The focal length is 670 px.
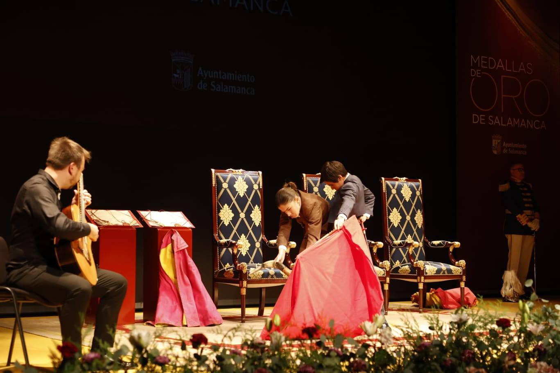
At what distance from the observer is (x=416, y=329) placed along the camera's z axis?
2.71 metres

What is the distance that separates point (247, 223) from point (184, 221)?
0.59 metres

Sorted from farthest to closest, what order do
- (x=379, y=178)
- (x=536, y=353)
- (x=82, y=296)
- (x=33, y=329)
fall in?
(x=379, y=178)
(x=33, y=329)
(x=82, y=296)
(x=536, y=353)

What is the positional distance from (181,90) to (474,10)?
398 cm

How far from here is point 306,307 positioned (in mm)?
4082

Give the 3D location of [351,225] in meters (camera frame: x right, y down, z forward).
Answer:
(0.48, 0.26, 4.48)

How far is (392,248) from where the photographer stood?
6.51 m

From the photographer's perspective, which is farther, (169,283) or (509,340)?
(169,283)

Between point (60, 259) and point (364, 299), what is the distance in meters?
1.94

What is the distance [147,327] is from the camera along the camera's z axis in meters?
4.96

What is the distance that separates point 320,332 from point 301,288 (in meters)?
1.63

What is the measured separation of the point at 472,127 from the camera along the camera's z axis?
8062 mm

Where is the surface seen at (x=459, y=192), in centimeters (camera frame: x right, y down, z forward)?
(211, 7, 789)

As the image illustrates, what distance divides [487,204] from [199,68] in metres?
3.93

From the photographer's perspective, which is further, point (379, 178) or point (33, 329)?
point (379, 178)

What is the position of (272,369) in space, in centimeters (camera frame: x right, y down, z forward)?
(-2, 54, 197)

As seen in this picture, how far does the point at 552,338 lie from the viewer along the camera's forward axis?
236 centimetres

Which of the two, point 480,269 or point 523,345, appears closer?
point 523,345

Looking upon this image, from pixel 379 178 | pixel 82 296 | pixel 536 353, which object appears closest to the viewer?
pixel 536 353

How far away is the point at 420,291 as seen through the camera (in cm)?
622

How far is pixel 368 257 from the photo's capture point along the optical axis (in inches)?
172

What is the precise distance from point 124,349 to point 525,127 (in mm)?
7483

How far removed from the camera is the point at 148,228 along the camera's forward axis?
5430 mm
